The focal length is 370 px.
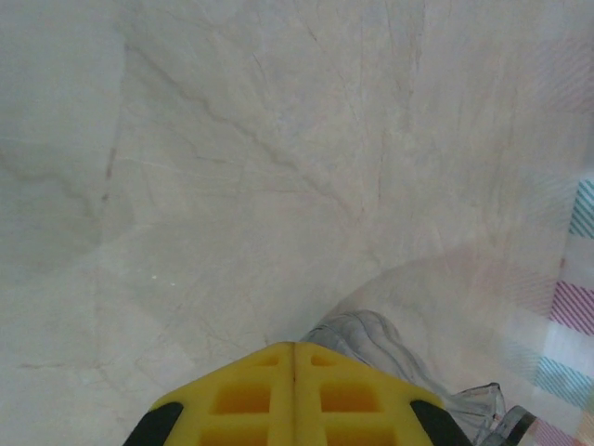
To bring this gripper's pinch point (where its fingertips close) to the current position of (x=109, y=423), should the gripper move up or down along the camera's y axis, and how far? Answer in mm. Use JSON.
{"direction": "down", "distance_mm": 42}

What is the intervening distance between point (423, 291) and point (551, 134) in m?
0.232

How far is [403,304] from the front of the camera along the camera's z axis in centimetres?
26.5

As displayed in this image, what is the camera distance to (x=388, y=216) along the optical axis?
22.0 cm

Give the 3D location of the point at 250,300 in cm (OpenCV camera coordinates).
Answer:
(-1.9, 3.5, 16.8)

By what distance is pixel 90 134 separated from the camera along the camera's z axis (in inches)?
4.24

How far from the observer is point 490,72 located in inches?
9.82

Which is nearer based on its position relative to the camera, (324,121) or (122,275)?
(122,275)

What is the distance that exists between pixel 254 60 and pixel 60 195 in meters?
0.081

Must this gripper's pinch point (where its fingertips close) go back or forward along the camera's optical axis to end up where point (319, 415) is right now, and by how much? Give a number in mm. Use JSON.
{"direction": "back", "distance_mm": 34}

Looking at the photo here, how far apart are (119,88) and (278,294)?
0.368 feet

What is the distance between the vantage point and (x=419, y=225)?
9.76 inches

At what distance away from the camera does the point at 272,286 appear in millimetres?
175

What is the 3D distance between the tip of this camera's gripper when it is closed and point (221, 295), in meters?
0.071

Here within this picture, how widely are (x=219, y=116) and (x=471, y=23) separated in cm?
18.1

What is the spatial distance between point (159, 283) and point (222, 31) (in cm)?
9.3

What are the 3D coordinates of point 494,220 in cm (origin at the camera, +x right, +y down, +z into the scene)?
(18.7, -0.3, 33.3)

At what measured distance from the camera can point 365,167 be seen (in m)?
0.193

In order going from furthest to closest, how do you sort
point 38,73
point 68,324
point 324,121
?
point 324,121 → point 68,324 → point 38,73

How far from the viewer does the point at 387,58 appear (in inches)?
7.08

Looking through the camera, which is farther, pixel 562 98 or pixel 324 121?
pixel 562 98

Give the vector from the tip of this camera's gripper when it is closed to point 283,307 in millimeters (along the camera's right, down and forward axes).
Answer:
(-5, 6, 91)

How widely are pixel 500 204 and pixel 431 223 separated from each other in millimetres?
121

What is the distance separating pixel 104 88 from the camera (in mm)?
106

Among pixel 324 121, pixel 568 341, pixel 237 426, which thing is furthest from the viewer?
pixel 568 341

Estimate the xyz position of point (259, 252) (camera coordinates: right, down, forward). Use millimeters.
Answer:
(-14, 12, 163)

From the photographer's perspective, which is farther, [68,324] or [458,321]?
[458,321]
